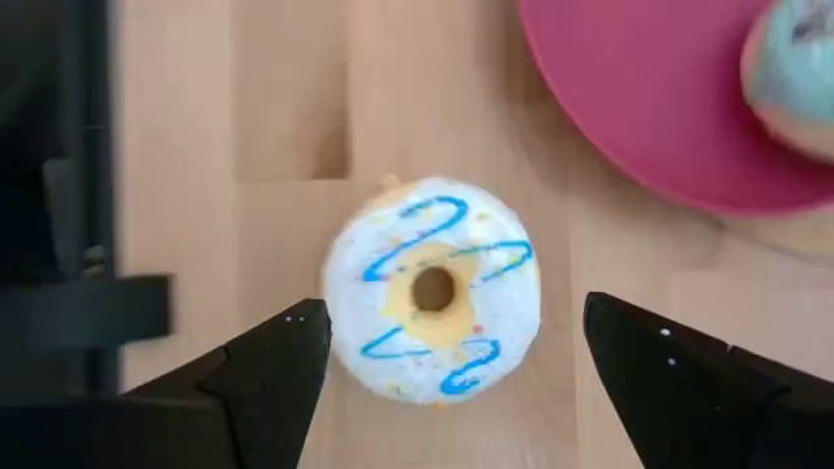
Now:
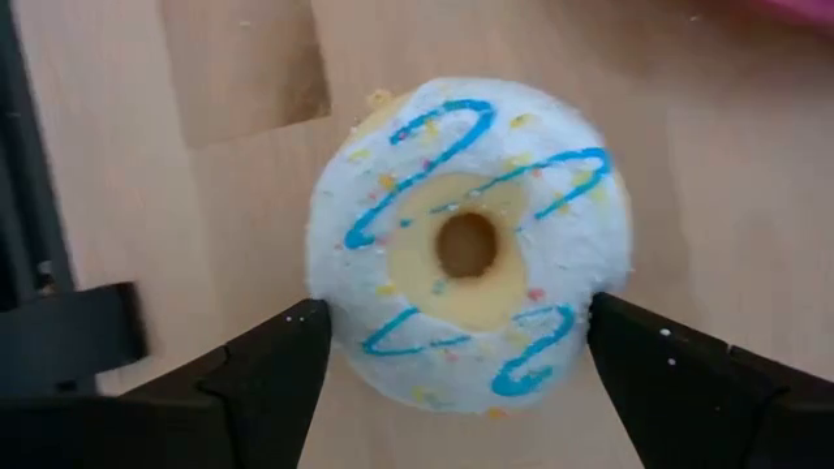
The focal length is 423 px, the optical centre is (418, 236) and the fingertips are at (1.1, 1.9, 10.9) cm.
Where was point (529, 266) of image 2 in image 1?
[475, 310]
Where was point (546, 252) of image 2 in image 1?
[487, 303]
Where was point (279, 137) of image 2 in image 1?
[305, 187]
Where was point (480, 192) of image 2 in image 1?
[451, 257]
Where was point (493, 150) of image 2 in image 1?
[463, 232]
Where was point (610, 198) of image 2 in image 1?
[530, 274]
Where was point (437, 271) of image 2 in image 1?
[413, 304]
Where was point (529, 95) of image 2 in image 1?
[490, 201]
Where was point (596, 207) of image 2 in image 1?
[520, 279]
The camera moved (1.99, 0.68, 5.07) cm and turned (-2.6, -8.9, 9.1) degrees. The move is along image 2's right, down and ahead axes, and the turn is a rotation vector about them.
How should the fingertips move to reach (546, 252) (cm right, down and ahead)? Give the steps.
In image 1: (487, 303)
Lens distortion: small, but the point shifts too little to triangulate reliably
Depth by eye ≈ 9.5 cm
Right of the camera = (x − centre x) × depth / focal length = (546 − 418) × 9.5 / 423 = 2.9 cm
Down from the camera = (y − centre y) × depth / focal length = (252 − 236) × 9.5 / 423 = 0.4 cm
Offset = (right, down, depth) − fingertips = (2.9, 0.4, 9.5) − (1.1, 1.9, 10.9) = (1.8, -1.5, -1.4) cm
Is that point where the fingertips would close? no
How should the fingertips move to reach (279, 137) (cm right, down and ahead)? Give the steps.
In image 1: (305, 187)
Lens distortion: small
Without the rotation = (305, 187) rotated by (2.6, 8.9, -9.1) degrees = (365, 182)
Shift in x = 365 − 279 = 86 px
Pixels from centre = 365 − 418 = -53 px
Depth = (focal length × move right − pixels from centre × move ahead) / shift = (423 × 1.99 − (-53) × 5.07) / 86 = (841.77 − (-268.71)) / 86 = 1110.48 / 86 = 12.9 cm
Right of the camera = (x − centre x) × depth / focal length = (279 − 418) × 12.9 / 423 = -4.2 cm
Down from the camera = (y − centre y) × depth / focal length = (137 − 236) × 12.9 / 423 = -3.0 cm
Offset = (right, down, depth) − fingertips = (-4.2, -3.0, 12.9) − (1.1, 1.9, 10.9) = (-5.3, -4.9, 2.0) cm
Is that point where the fingertips would close? no
